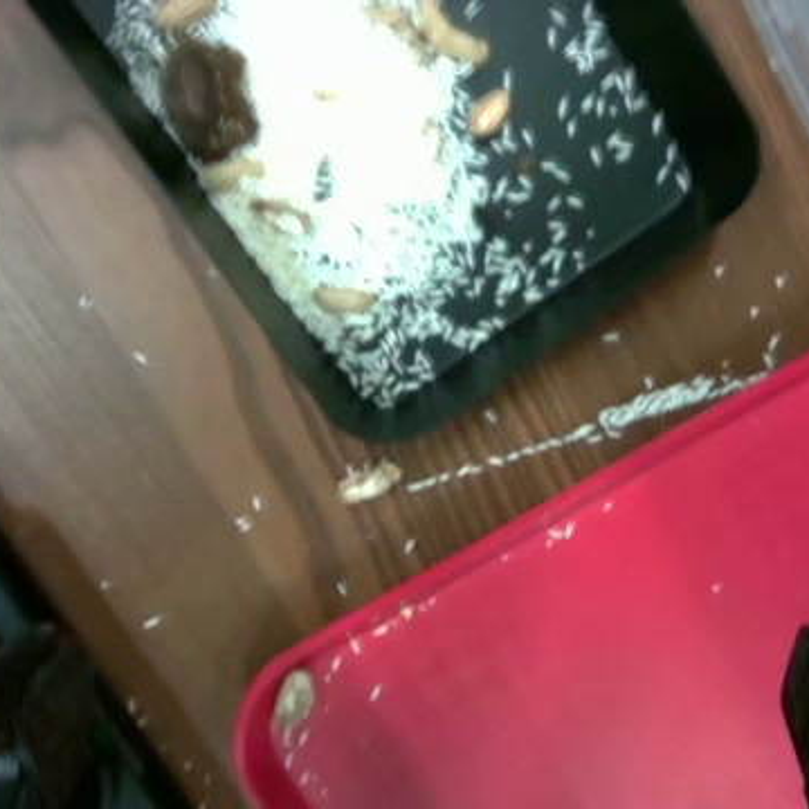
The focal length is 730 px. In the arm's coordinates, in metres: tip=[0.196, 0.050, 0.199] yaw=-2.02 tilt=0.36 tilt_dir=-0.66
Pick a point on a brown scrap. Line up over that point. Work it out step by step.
Brown scrap: pixel (369, 477)
Going straight down, the gripper lands at: (396, 437)
Error right in the picture ≈ -0.011 m
Error up in the picture ≈ -0.020 m
Picture right, in the arm's axes = (cos(yaw), sin(yaw)) = (cos(-2.02), sin(-2.02)) = (-0.434, -0.901)
Picture up, in the arm's axes = (-sin(yaw), cos(yaw)) = (0.901, -0.434)
Move = error right × picture right + error up × picture up = -0.011 × (-0.434, -0.901) + (-0.020) × (0.901, -0.434) = (-0.013, 0.019) m
Goal = tip + move = (0.196, 0.050) + (-0.013, 0.019) = (0.183, 0.069) m
Distance to move = √((-0.013)² + 0.019²) = 0.023 m
Lined up already (within 0.02 m)? 0.023 ≥ 0.02, so no
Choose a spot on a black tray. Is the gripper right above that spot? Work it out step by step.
Black tray: pixel (661, 203)
Going straight down, the gripper lands at: (396, 437)
Error right in the picture ≈ 0.110 m
Error up in the picture ≈ 0.095 m
Picture right, in the arm's axes = (cos(yaw), sin(yaw)) = (cos(-2.02), sin(-2.02)) = (-0.434, -0.901)
Picture up, in the arm's axes = (-sin(yaw), cos(yaw)) = (0.901, -0.434)
Move = error right × picture right + error up × picture up = 0.110 × (-0.434, -0.901) + 0.095 × (0.901, -0.434) = (0.038, -0.140) m
Goal = tip + move = (0.196, 0.050) + (0.038, -0.140) = (0.234, -0.090) m
Distance to move = √(0.038² + (-0.140)²) = 0.145 m
Lined up (within 0.02 m)? 0.145 ≥ 0.02, so no
